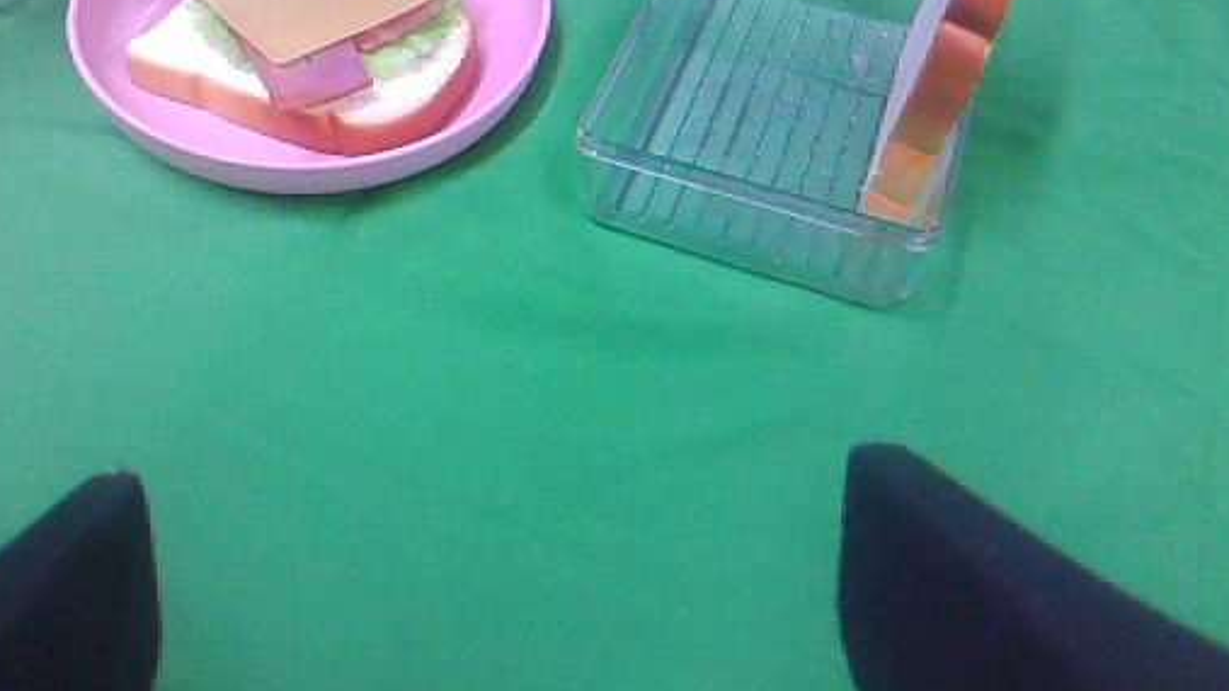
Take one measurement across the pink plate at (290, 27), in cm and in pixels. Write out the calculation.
Real size ≈ 20.1 cm
Opposite edges: (69, 27), (546, 27)
Size in pixels = 546 - 69 = 477 px
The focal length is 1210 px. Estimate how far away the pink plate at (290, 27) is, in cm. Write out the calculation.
Depth = focal length · real size / size in pixels = 1210 · 20.1 / 477 = 51.0 cm
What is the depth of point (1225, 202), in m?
0.48
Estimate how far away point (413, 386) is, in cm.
42.5
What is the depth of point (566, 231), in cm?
47.2
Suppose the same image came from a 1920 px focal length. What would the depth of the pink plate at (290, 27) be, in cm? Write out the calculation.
Depth = focal length · real size / size in pixels = 1920 · 20.1 / 477 = 80.9 cm
